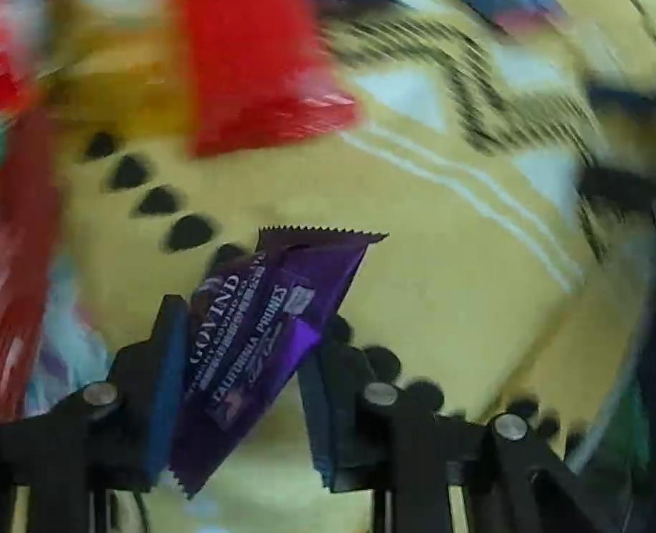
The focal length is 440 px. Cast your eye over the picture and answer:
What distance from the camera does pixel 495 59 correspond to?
0.172 meters

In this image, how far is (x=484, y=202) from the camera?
14.4 centimetres

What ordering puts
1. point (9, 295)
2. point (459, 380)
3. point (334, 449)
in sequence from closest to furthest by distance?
point (334, 449) → point (9, 295) → point (459, 380)

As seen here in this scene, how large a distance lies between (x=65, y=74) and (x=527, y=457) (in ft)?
0.548

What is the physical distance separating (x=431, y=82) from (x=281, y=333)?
122 mm

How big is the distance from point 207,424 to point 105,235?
0.068 metres

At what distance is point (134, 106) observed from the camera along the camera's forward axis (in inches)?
5.18

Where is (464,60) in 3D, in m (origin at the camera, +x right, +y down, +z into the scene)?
(0.063, -0.085, 0.169)

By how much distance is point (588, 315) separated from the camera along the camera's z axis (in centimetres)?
14.8

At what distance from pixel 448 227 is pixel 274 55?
84mm

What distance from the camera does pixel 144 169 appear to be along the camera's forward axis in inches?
5.22

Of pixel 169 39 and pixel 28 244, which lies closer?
pixel 28 244

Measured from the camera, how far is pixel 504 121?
0.520 feet

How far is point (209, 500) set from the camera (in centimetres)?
10.6

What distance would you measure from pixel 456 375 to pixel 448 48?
132 millimetres

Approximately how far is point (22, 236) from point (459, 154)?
147 mm

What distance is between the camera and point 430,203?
142 millimetres

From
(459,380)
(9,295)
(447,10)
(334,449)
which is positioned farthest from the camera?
(447,10)

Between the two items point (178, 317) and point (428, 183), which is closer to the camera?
point (178, 317)

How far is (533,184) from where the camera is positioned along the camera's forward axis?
0.151 m

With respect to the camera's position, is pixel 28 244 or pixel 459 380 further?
pixel 459 380

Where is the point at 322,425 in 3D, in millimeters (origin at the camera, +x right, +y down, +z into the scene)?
(0, 32, 85)

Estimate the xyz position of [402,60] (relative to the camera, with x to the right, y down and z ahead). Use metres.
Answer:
(0.033, -0.082, 0.163)
